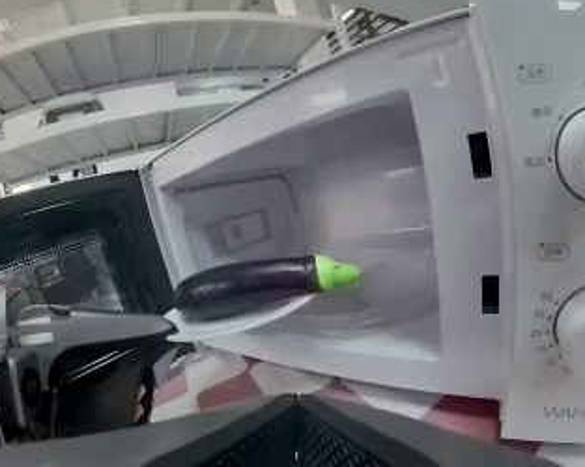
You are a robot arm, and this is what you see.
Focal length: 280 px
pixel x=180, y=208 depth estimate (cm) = 33
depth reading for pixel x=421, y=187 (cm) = 39
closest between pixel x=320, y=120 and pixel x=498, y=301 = pixel x=498, y=301
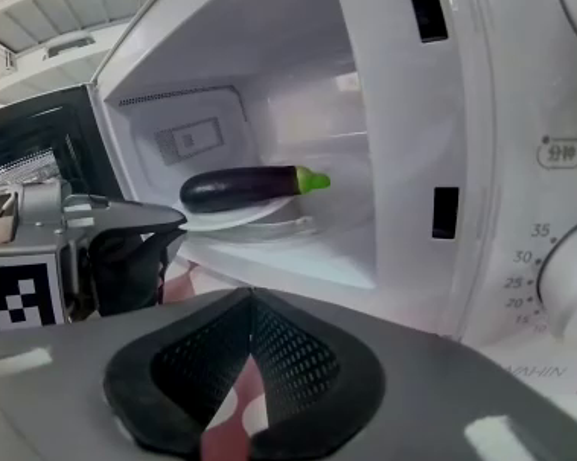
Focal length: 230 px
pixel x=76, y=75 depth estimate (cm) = 74
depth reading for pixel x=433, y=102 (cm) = 7
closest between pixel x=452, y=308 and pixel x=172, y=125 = pixel x=452, y=308
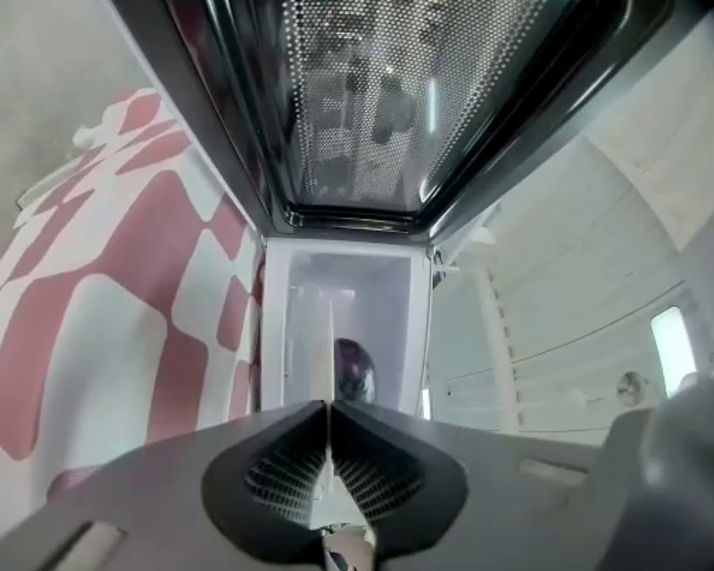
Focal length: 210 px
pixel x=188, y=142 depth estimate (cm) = 12
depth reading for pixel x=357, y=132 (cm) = 13
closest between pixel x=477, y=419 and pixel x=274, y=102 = pixel x=274, y=102
